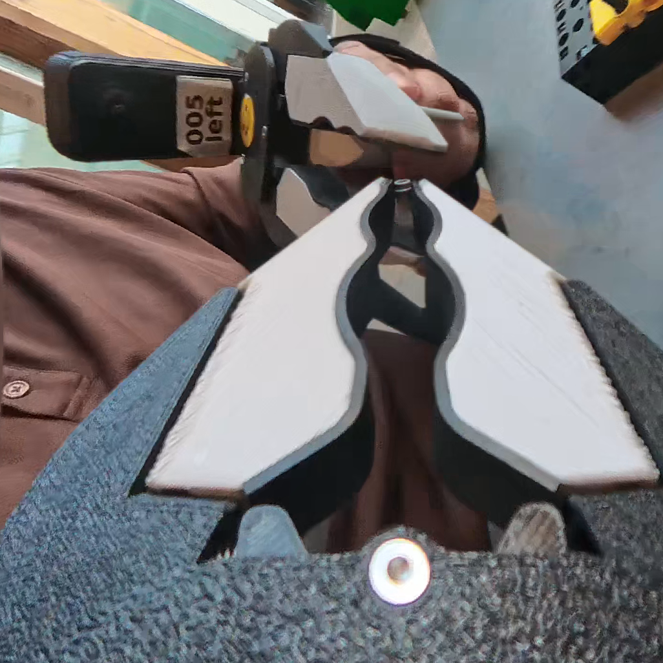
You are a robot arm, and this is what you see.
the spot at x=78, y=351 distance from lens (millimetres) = 346
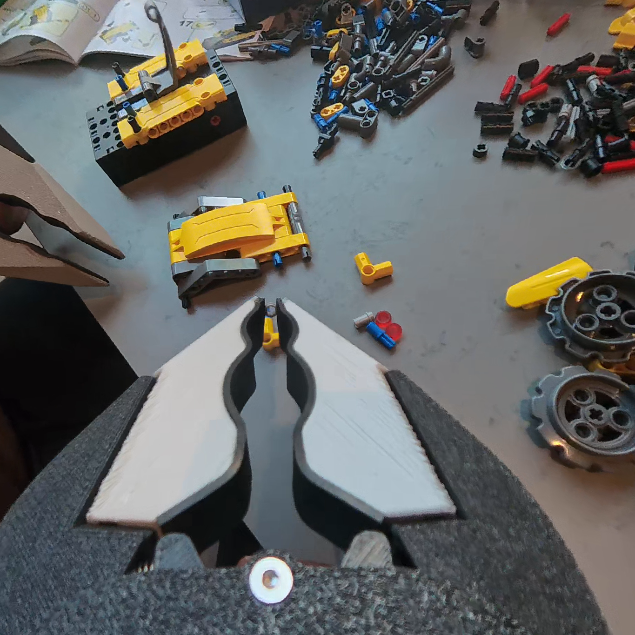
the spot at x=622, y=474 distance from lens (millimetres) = 153
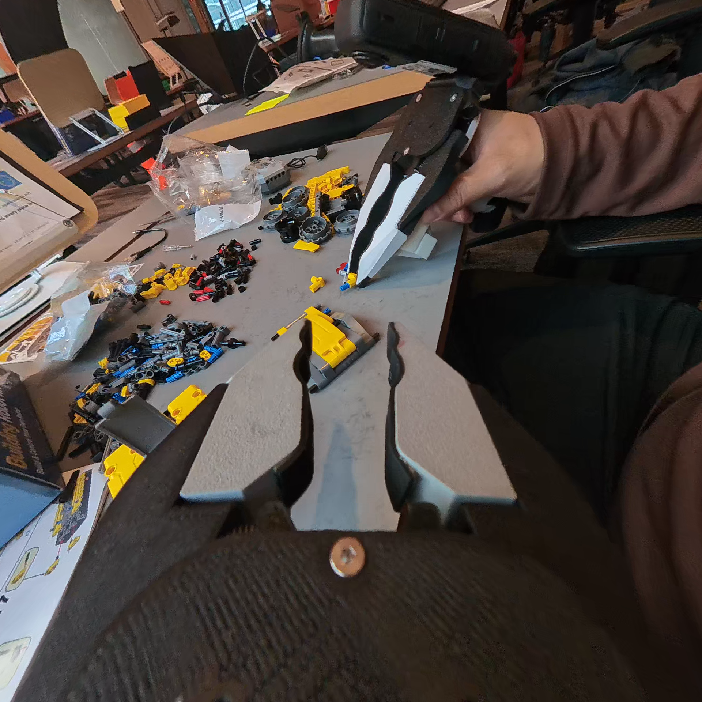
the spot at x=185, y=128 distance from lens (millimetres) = 759
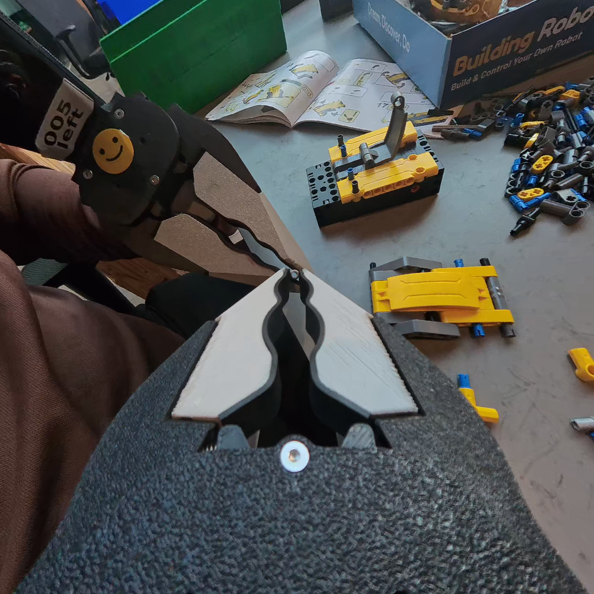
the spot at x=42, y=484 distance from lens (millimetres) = 156
